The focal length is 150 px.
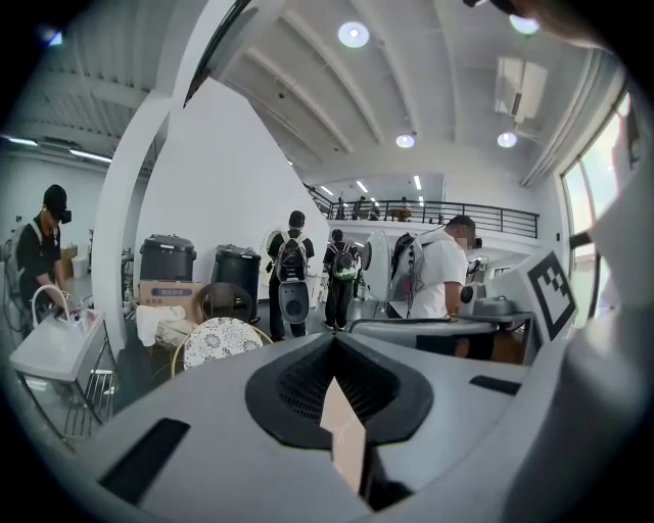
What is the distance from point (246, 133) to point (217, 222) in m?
1.608

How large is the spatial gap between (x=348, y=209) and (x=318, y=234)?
10.118 ft

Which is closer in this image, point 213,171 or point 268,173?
point 213,171

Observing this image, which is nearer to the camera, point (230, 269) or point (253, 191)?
point (230, 269)

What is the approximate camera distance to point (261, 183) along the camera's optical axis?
244.2cm

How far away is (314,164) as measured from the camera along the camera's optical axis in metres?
6.867

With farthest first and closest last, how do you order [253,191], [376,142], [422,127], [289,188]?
[376,142] > [422,127] > [289,188] > [253,191]

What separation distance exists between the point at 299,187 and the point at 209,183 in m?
1.844

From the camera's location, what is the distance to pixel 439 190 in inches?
192.74

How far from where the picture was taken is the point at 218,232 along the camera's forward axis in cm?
201.4

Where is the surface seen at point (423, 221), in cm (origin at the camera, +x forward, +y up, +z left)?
(466.4, 130.9, -316.7)

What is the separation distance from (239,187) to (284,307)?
6.676 feet

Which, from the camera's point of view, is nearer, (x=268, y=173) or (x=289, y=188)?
(x=268, y=173)

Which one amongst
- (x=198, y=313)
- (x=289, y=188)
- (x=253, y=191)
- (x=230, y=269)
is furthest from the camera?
(x=289, y=188)

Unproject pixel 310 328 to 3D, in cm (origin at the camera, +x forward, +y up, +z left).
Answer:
(249.5, -117.2, 33.0)

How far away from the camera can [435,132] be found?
12.333 feet

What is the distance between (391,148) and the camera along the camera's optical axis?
5020mm

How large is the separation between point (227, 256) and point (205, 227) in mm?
737

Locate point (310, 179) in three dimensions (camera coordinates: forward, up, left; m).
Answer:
(6.933, 3.903, 0.936)

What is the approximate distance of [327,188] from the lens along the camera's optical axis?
708.2 cm

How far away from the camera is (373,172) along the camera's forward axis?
5445mm

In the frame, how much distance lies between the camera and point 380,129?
452.0 centimetres

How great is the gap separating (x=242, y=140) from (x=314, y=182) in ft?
16.929
